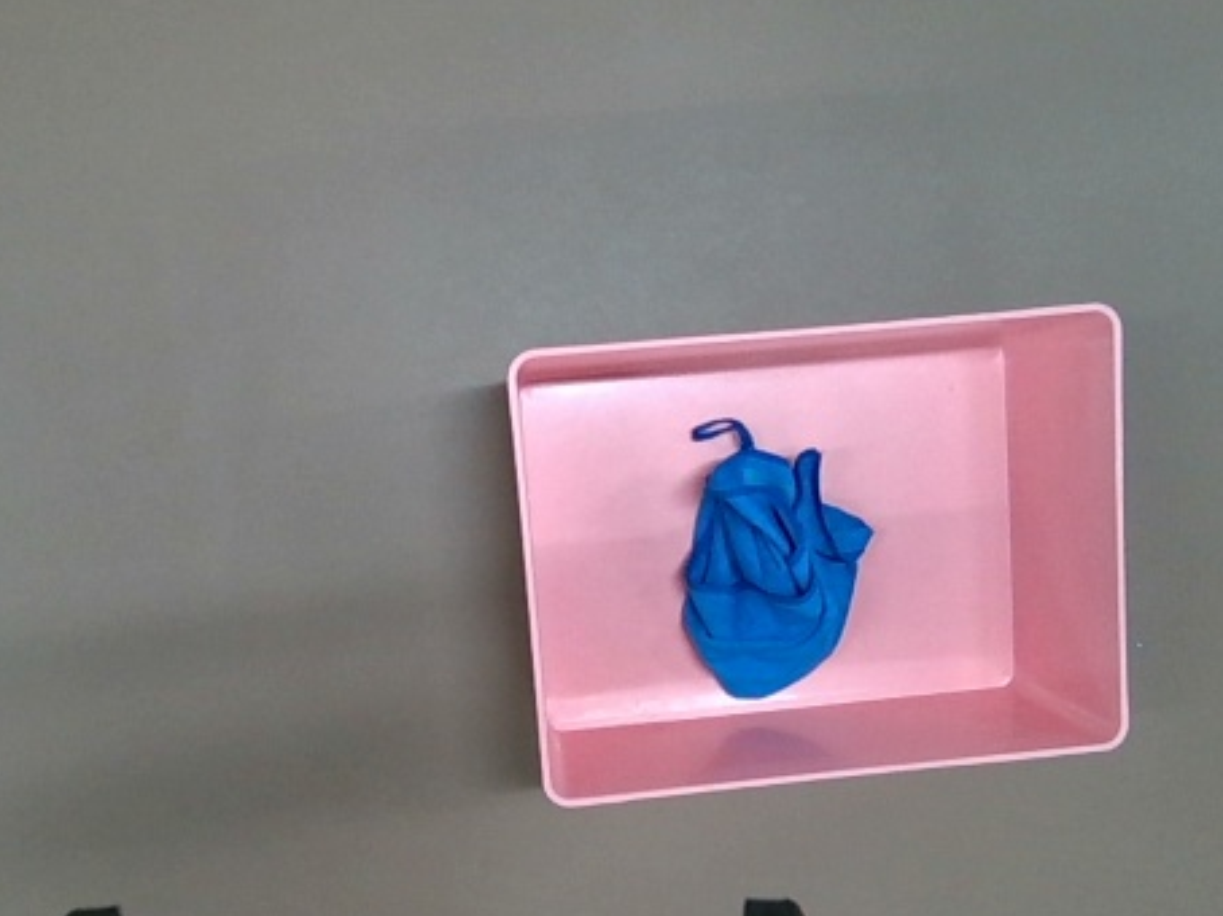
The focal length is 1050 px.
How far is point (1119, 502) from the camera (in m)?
0.551
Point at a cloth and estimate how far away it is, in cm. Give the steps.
Pixel: (771, 572)
Edges: (770, 692), (783, 459)
Size in pixels = sqrt((783 - 770)**2 + (692 - 459)**2) = 233 px
Real size ~ 14.3 cm
Depth = focal length * real size / size in pixels = 1050 * 14.3 / 233 = 64.4 cm
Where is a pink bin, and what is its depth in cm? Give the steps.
Pixel: (968, 432)
Edges: (530, 579), (1121, 530)
Size in pixels = sqrt((1121 - 530)**2 + (579 - 530)**2) = 593 px
Real size ~ 32.9 cm
Depth = focal length * real size / size in pixels = 1050 * 32.9 / 593 = 58.3 cm
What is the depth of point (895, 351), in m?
0.627
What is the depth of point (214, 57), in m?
0.594
